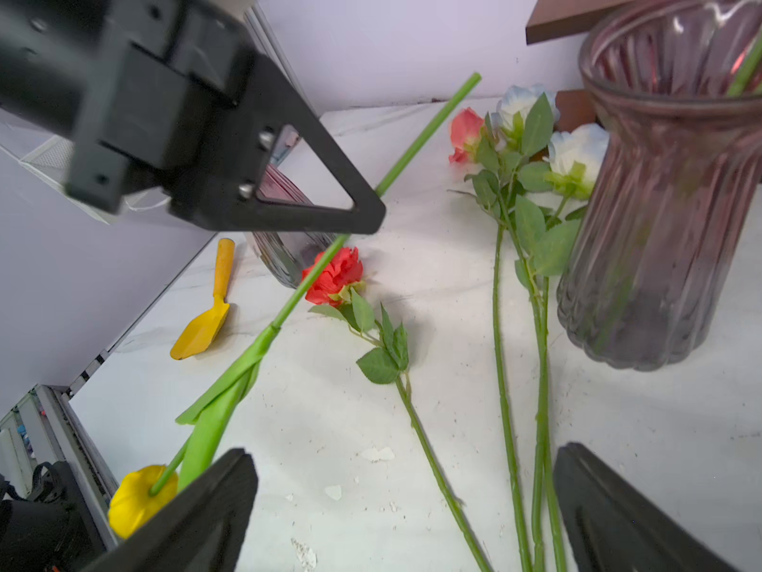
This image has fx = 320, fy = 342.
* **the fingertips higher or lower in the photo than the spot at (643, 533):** higher
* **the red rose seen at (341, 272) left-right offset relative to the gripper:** left 7 centimetres
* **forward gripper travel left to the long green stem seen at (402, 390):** 17 centimetres
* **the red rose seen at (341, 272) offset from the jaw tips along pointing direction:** 27 centimetres
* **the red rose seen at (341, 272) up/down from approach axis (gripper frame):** down 7 centimetres
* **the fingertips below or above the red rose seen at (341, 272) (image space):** below
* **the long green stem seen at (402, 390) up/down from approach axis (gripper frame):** down 14 centimetres
